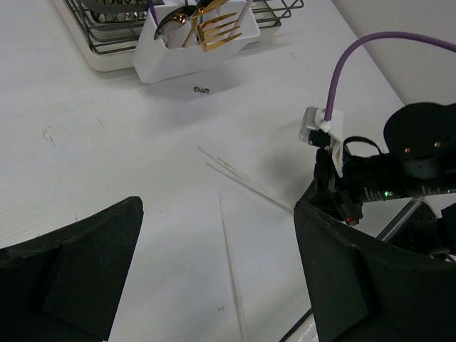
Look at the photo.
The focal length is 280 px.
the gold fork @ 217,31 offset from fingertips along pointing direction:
21.7 cm
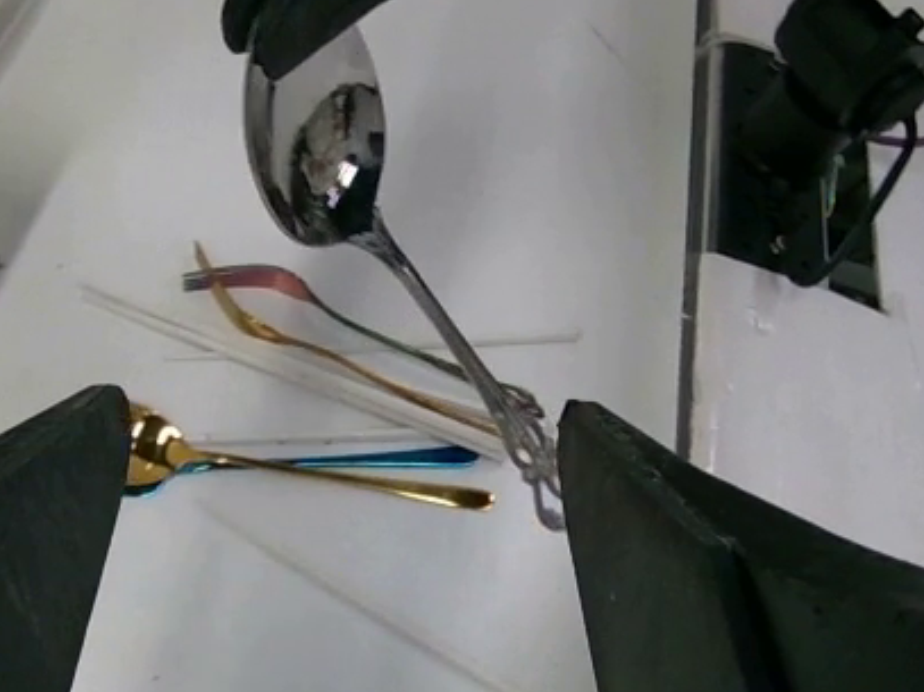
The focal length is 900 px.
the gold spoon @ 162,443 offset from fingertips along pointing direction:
14.3 cm
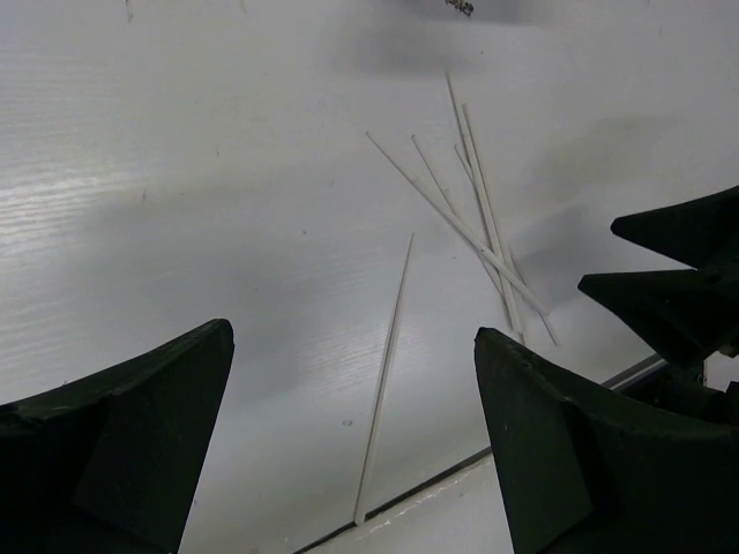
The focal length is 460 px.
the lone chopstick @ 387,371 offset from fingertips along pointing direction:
9.1 cm
